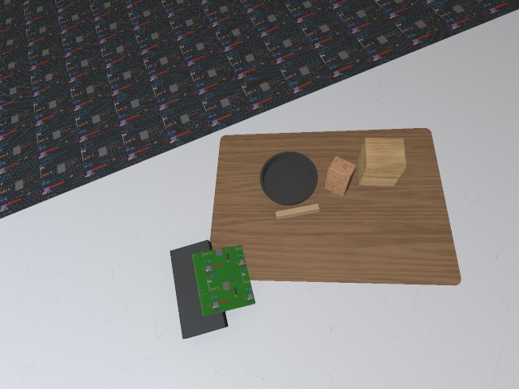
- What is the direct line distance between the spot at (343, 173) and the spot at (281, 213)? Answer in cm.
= 11.3
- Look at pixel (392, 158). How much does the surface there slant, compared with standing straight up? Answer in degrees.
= 90
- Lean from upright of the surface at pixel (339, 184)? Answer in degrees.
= 0
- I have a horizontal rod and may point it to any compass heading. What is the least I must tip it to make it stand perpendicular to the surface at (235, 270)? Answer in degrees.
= 65
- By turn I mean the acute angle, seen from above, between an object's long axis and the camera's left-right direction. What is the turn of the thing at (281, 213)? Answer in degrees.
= 9
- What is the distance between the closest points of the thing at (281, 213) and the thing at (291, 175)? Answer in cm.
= 0.7
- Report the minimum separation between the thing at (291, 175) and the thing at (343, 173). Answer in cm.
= 1.3
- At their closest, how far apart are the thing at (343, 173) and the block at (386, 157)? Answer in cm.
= 1.5
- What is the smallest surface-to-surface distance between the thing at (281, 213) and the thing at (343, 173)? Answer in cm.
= 3.4
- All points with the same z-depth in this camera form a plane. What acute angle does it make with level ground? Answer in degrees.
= 24
